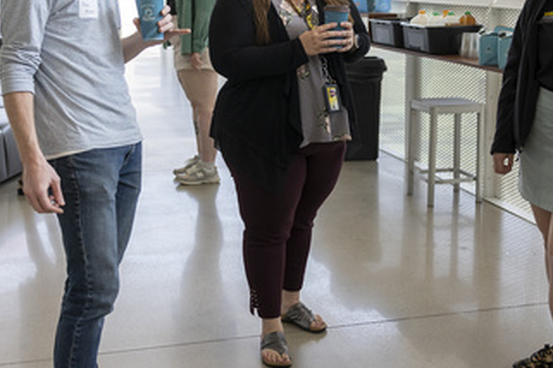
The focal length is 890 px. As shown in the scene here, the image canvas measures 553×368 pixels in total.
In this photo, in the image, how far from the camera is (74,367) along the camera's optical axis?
7.97 feet

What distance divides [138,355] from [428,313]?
1.23 meters

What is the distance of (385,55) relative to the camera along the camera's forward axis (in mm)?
7930

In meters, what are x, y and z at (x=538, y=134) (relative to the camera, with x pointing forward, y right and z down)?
(3.00, 0.88, -0.17)

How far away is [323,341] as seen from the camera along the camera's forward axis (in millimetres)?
3564

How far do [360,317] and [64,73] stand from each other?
194 centimetres

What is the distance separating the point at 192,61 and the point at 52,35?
3310 millimetres

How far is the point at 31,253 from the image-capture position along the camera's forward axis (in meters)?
4.67

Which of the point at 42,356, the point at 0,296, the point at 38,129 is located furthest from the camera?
the point at 0,296

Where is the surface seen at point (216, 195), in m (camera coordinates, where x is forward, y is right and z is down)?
(5.90, -0.40, 0.07)

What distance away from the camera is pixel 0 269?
4451 mm

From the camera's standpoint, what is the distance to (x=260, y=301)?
10.8ft

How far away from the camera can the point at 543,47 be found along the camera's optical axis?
294cm

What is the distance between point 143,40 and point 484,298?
7.04 feet

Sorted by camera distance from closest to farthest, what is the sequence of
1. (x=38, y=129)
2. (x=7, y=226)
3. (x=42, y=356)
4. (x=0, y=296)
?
(x=38, y=129) < (x=42, y=356) < (x=0, y=296) < (x=7, y=226)

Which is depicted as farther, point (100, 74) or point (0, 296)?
point (0, 296)

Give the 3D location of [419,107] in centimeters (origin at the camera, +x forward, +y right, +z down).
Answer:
(545, 88, -47)

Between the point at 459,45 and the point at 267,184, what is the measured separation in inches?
110

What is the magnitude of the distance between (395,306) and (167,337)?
1.00 metres

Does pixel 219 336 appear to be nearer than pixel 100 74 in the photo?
No

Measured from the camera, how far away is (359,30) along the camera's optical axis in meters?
3.22

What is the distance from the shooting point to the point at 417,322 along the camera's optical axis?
3.75 metres
